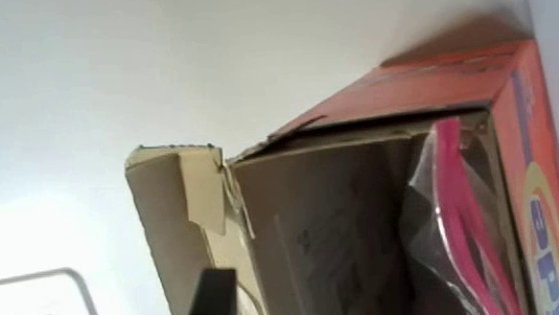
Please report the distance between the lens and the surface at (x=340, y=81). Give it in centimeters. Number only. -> 50.5
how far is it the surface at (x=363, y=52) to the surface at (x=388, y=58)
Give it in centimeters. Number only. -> 1.7
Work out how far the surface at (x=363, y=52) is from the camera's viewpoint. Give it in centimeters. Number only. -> 49.5
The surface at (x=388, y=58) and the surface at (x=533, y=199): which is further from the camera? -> surface at (x=388, y=58)
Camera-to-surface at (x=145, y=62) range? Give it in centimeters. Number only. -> 55.3
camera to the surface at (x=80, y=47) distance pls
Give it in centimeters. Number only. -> 56.8
